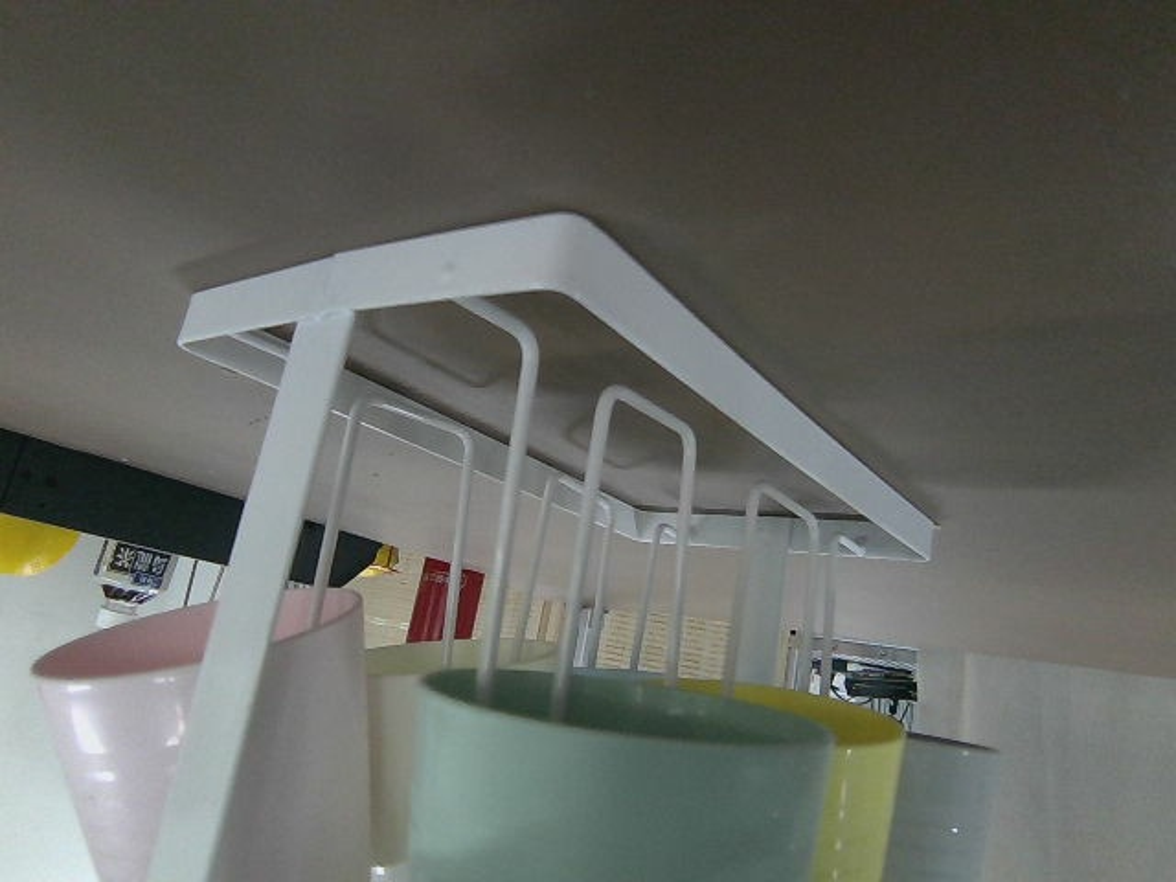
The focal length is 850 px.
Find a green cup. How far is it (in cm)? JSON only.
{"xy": [658, 785], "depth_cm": 12.4}
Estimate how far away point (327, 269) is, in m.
0.184
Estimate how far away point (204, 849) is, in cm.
15.4
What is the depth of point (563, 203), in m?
0.146
